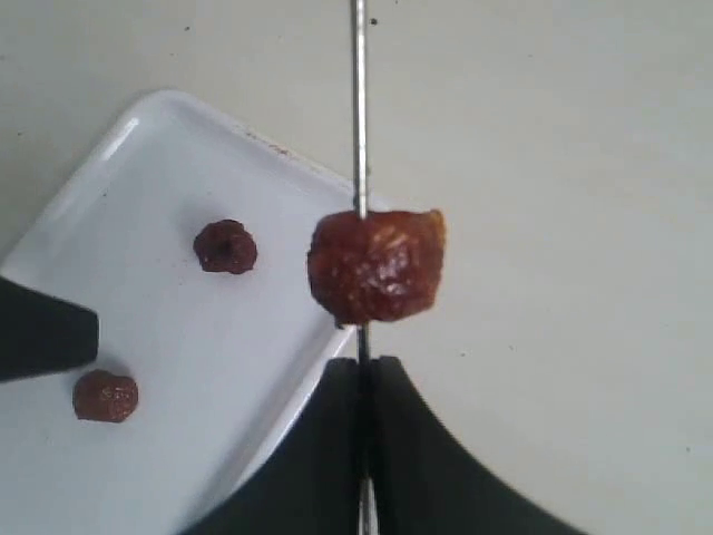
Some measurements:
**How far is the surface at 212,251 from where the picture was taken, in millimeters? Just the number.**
262

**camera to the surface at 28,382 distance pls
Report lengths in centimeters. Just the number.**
28

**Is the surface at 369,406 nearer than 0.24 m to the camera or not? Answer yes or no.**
Yes

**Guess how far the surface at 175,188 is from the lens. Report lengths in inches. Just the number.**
12

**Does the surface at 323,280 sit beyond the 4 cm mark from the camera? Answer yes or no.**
Yes

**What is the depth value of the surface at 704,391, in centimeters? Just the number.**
21

